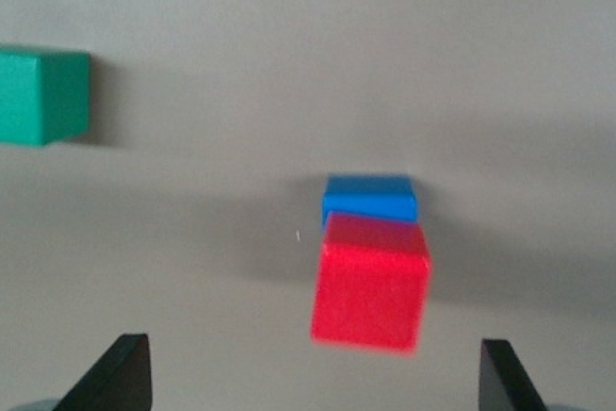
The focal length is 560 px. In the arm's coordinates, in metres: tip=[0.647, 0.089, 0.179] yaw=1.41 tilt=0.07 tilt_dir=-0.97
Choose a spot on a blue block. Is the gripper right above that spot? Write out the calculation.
Blue block: pixel (369, 196)
Where the gripper would land: (344, 238)
Gap right in the picture ~ 0.011 m
Gap up in the picture ~ 0.010 m
Picture right, in the arm's axes = (cos(yaw), sin(yaw)) = (cos(1.41), sin(1.41)) = (0.160, 0.987)
Picture up, in the arm's axes = (-sin(yaw), cos(yaw)) = (-0.987, 0.160)
Move = gap right * picture right + gap up * picture up = 0.011 * (0.160, 0.987) + 0.010 * (-0.987, 0.160) = (-0.008, 0.012) m
Target = tip + move = (0.647, 0.089) + (-0.008, 0.012) = (0.639, 0.101) m
Length of the move = sqrt((-0.008)**2 + 0.012**2) = 0.014 m
Lined up (within 0.02 m)? 0.014 < 0.02, so yes
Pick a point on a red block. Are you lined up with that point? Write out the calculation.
Red block: pixel (369, 283)
Where the gripper would land: (344, 238)
Gap right in the picture ~ 0.011 m
Gap up in the picture ~ -0.020 m
Picture right, in the arm's axes = (cos(yaw), sin(yaw)) = (cos(1.41), sin(1.41)) = (0.160, 0.987)
Picture up, in the arm's axes = (-sin(yaw), cos(yaw)) = (-0.987, 0.160)
Move = gap right * picture right + gap up * picture up = 0.011 * (0.160, 0.987) + (-0.020) * (-0.987, 0.160) = (0.022, 0.008) m
Target = tip + move = (0.647, 0.089) + (0.022, 0.008) = (0.669, 0.097) m
Length of the move = sqrt(0.022**2 + 0.008**2) = 0.023 m
Lined up (within 0.02 m)? 0.023 >= 0.02, so no
